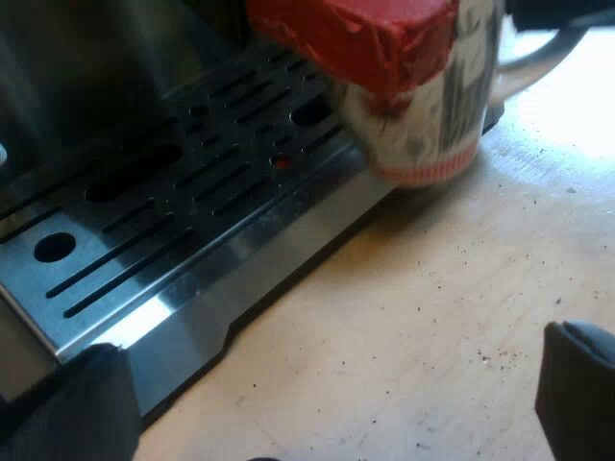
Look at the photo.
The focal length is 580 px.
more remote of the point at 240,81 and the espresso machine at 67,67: The point at 240,81.
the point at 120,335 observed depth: 23.7 centimetres.
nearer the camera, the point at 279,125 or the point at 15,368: The point at 15,368.
